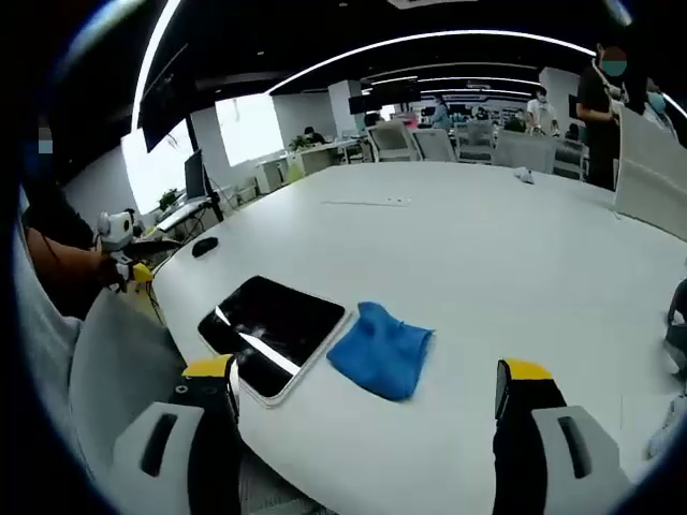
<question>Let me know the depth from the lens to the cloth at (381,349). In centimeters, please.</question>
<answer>21.7 cm, roughly.</answer>
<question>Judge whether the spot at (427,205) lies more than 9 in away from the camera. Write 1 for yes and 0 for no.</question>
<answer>1</answer>
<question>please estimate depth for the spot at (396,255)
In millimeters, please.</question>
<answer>I'd say 375 mm.</answer>
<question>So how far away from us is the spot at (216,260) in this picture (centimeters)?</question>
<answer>Approximately 51.2 cm.</answer>
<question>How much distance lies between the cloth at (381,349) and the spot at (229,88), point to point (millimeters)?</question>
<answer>That's roughly 5927 mm.</answer>
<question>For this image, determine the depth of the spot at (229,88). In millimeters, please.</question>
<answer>3427 mm, roughly.</answer>
